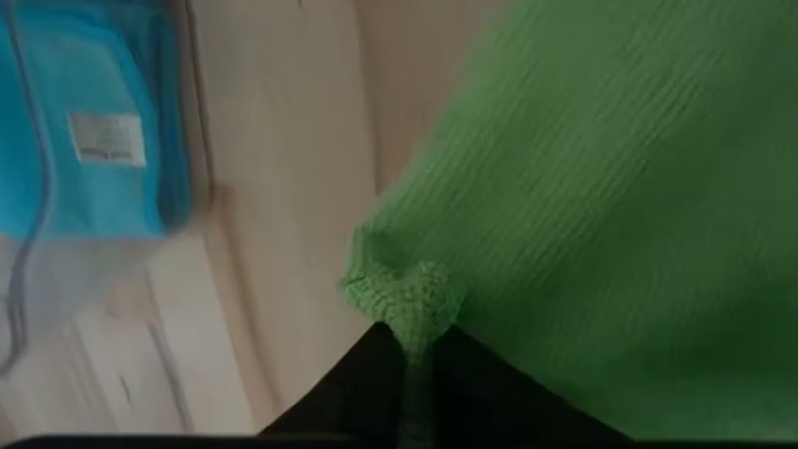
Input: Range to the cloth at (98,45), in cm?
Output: Approximately 17.6cm.
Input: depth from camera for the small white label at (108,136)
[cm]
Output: Approximately 19.7cm.
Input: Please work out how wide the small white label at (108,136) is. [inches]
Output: Approximately 0.7in.
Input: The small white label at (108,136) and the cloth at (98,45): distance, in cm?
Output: Approximately 3.5cm.
